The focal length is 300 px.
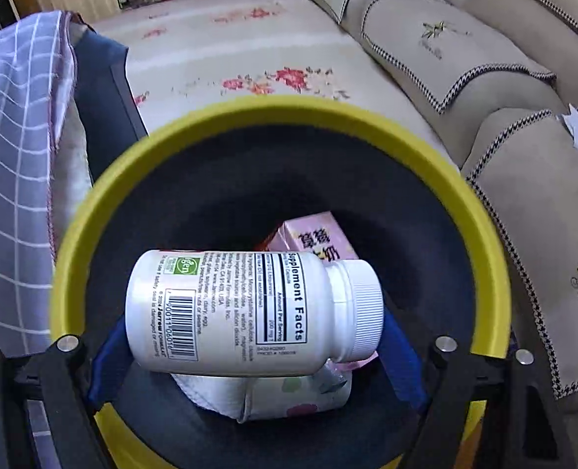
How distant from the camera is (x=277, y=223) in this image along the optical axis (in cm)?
25.2

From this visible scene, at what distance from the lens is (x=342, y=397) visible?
0.695ft

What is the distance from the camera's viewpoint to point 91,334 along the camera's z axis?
0.073m

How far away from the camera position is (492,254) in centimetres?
13.2

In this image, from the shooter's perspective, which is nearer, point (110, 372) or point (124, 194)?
point (110, 372)

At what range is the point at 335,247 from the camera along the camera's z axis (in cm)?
23.3

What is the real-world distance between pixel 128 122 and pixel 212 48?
3.132 feet

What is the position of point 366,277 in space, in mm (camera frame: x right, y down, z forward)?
(26, 14, 98)

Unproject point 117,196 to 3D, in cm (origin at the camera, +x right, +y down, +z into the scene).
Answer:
(-9.6, -2.0, 15.1)

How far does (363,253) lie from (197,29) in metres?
1.498

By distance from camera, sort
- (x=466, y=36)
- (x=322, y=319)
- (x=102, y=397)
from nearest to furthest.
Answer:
(x=102, y=397) < (x=322, y=319) < (x=466, y=36)

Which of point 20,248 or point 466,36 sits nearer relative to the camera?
point 20,248

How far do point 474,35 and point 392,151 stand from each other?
91.6cm

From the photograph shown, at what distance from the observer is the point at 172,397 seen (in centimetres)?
17.8

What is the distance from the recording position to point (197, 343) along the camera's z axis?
83 millimetres

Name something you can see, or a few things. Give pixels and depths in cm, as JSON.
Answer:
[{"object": "beige sofa", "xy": [481, 49], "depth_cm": 62.1}, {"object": "yellow-rimmed black trash bin", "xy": [101, 197], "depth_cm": 14.2}, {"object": "pink carton", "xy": [316, 238], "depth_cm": 23.2}, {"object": "white supplement bottle", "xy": [250, 315], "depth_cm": 8.6}, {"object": "white wrapper", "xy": [274, 394], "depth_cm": 19.2}]

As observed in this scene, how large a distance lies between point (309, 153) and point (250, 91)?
2.796ft

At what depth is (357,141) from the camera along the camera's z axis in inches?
7.22
